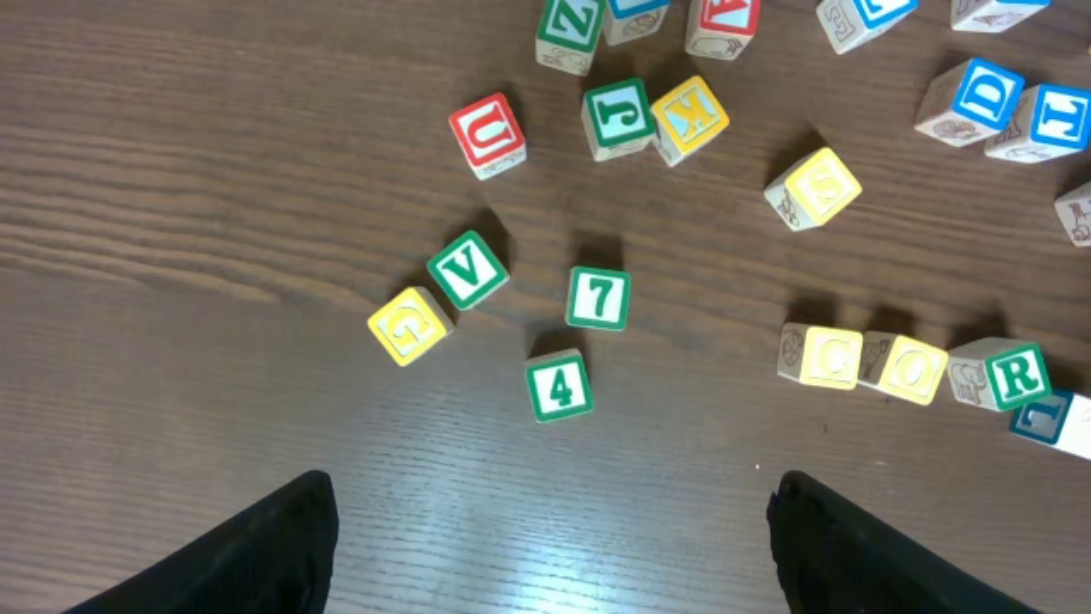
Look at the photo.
Question: The blue-edged cube at [1047, 133] stays where it is. Does the yellow cube at [411, 324] need to be moved left or right to reach it?
A. right
B. left
Answer: A.

Question: With the gripper camera view in mind, would the green cube at [467, 270] be wider than 3 inches?
A. Yes
B. No
Answer: B.

Question: In terms of the image's left and right, which way does the blue-edged cube at [1047, 133] go to reach the green cube at [467, 270]?
A. right
B. left
Answer: B.

Question: Is the width of the yellow cube at [411, 324] under 0.8 inches?
A. Yes
B. No
Answer: B.

Question: Which direction in the image, down or up, should the yellow cube at [411, 324] be moved toward the blue-edged cube at [1047, 133]?
A. up
B. down
Answer: A.

Question: which way does the blue-edged cube at [1047, 133] move in the image to get to the green cube at [467, 270], up or down?
A. up
B. down
Answer: B.

